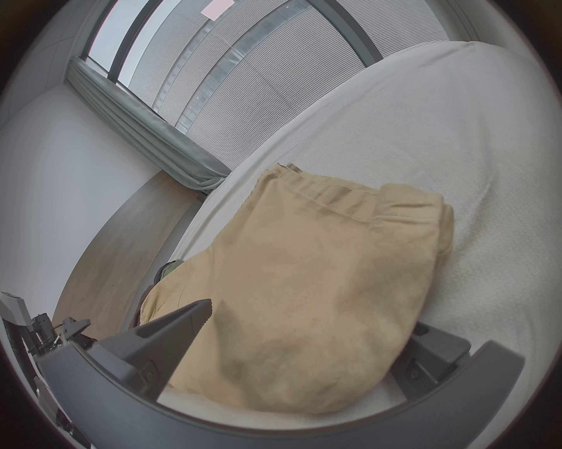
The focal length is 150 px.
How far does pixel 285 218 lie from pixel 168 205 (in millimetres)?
1172

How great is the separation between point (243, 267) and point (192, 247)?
440 mm

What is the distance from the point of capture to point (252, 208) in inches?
7.43

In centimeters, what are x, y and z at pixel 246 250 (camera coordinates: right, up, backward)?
(-3.0, -2.3, -13.3)

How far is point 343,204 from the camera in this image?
0.344ft

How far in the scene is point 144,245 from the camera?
732mm

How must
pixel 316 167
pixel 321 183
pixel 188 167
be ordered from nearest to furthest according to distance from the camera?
pixel 321 183
pixel 316 167
pixel 188 167

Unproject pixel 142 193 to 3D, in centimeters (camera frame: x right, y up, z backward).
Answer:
(-97.9, 22.0, -83.2)

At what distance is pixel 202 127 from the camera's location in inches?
37.13

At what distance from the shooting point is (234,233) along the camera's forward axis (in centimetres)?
18.1

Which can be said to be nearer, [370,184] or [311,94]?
[370,184]

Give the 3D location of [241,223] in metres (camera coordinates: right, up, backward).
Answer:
(-0.048, 0.002, -0.181)

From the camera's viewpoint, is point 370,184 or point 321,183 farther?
point 321,183

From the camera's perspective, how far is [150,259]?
0.73 m

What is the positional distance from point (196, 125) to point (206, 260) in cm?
119.5

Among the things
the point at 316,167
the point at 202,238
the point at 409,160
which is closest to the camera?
the point at 409,160

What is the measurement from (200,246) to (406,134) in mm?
463

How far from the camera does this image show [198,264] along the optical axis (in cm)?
22.7

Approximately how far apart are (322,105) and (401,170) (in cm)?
53.5

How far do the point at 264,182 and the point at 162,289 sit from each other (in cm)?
29.7

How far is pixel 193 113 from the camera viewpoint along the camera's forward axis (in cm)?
86.5

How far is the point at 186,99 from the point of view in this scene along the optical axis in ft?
2.59

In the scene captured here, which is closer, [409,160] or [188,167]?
[409,160]
